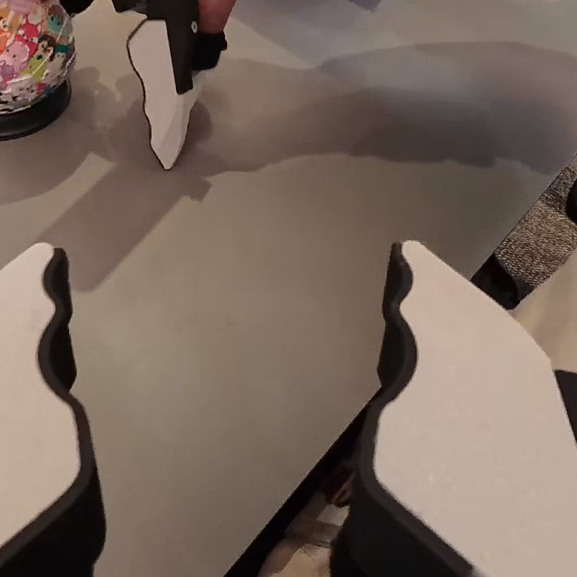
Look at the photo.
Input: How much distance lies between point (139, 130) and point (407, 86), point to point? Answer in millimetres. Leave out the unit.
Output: 207
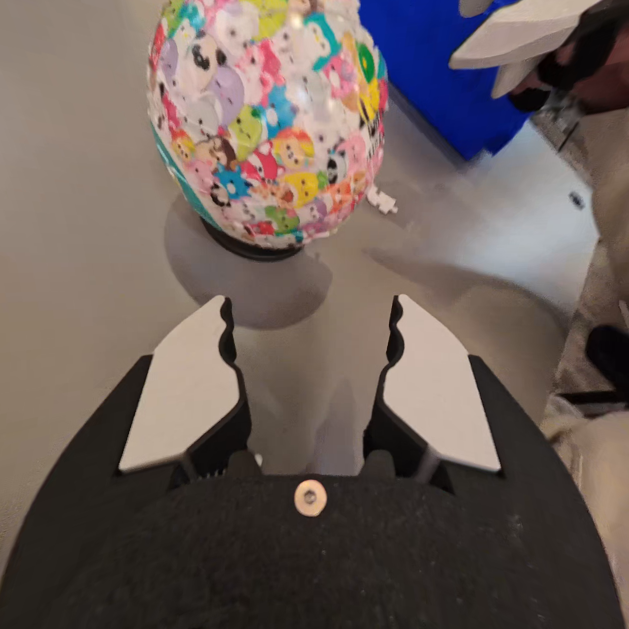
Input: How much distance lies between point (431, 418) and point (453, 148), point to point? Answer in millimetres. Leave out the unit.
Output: 415
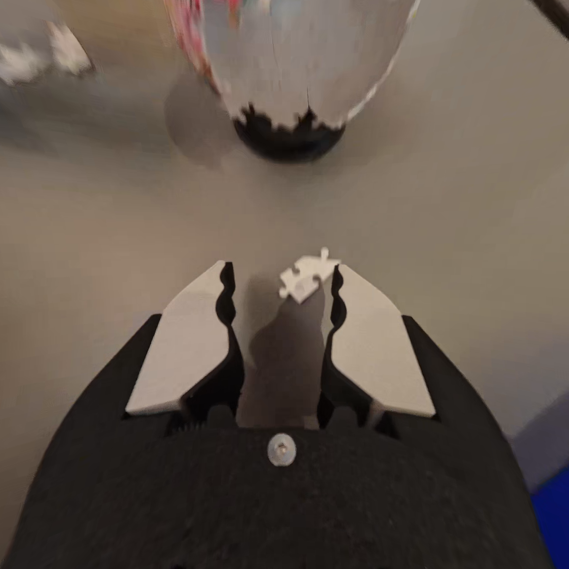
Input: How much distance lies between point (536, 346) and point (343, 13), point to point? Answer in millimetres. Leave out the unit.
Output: 218
